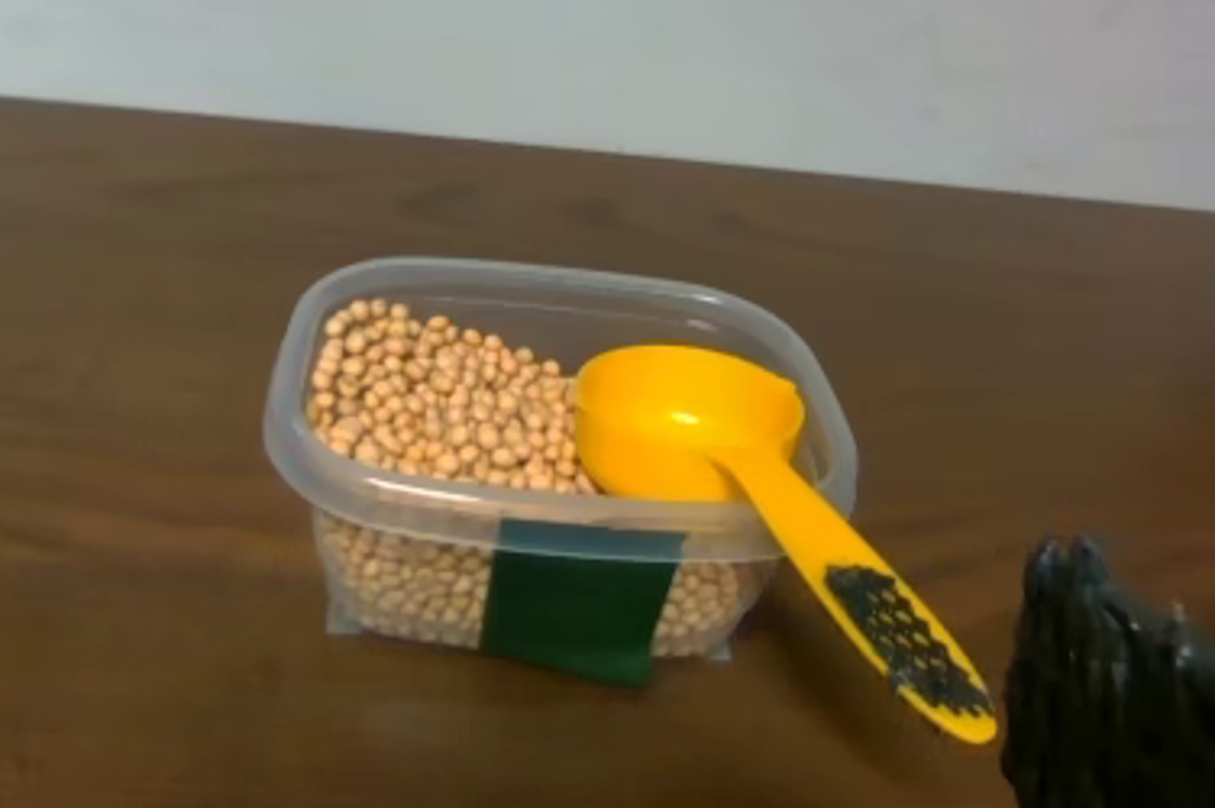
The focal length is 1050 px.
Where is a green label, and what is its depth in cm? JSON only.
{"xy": [586, 602], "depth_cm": 27.7}
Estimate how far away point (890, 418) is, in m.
0.42
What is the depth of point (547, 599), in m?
0.28
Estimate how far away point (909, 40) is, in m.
0.60
